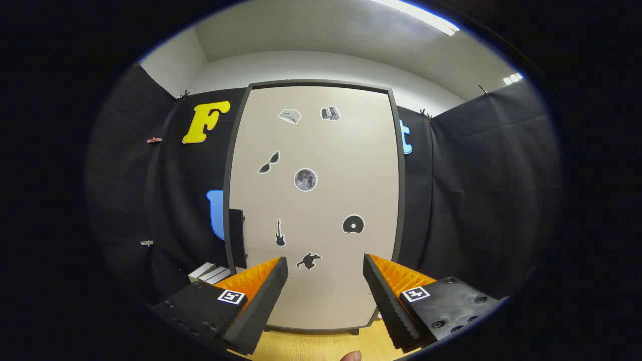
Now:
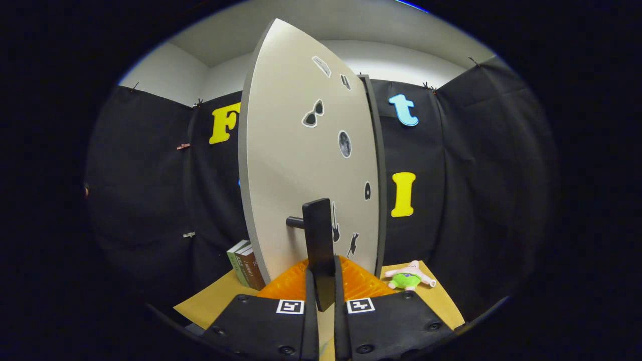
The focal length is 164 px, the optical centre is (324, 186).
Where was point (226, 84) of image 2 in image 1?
[220, 81]
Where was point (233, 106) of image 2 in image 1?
[218, 104]
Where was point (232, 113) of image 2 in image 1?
[215, 112]
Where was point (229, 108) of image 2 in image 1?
[213, 106]
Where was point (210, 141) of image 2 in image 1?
[184, 140]
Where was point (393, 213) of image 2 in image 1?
hidden
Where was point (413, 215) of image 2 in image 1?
hidden
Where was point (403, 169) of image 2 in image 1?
hidden
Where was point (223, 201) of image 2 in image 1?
[187, 212]
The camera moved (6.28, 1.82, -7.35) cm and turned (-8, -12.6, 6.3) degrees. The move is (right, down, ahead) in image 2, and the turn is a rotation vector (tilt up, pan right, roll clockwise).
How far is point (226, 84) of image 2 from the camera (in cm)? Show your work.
Match in image 1: (220, 81)
Lens distortion: too large to triangulate
Estimated depth ≈ 95.1 cm
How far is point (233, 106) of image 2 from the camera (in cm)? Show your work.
Match in image 1: (218, 104)
Lens distortion: too large to triangulate
Estimated depth ≈ 87.3 cm
